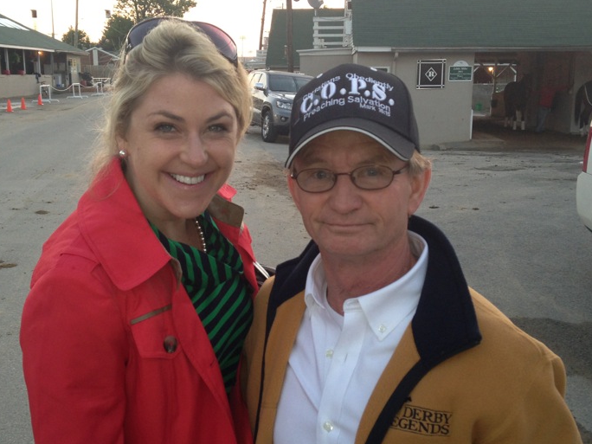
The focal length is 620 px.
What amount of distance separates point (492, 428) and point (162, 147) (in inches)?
45.9

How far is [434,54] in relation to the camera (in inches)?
736

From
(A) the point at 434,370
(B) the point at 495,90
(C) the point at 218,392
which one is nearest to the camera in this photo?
(A) the point at 434,370

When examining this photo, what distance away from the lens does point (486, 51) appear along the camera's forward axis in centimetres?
1845

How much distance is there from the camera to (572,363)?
4.35 m

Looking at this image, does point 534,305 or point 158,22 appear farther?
point 534,305

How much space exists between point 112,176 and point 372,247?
0.81 meters

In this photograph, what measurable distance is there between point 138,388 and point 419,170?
949 mm

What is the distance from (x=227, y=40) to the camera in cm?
216

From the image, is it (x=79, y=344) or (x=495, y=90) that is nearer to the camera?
(x=79, y=344)

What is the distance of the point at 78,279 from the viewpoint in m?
1.52

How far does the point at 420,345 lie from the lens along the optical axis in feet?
4.79

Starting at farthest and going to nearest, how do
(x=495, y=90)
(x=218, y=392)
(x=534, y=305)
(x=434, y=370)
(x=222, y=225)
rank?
1. (x=495, y=90)
2. (x=534, y=305)
3. (x=222, y=225)
4. (x=218, y=392)
5. (x=434, y=370)

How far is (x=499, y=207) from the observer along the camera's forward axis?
30.9 feet

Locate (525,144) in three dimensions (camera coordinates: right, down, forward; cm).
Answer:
(680, -228, 1866)

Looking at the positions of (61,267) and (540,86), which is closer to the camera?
(61,267)

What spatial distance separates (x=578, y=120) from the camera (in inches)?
837

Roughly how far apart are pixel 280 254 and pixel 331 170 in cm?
503

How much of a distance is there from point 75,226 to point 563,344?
4048 mm

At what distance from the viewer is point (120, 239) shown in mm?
1644

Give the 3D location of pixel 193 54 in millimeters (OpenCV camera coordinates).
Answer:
(-302, -492, 1832)

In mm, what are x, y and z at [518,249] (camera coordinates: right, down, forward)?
(2513, 313, 7137)

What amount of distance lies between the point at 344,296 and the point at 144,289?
0.54m
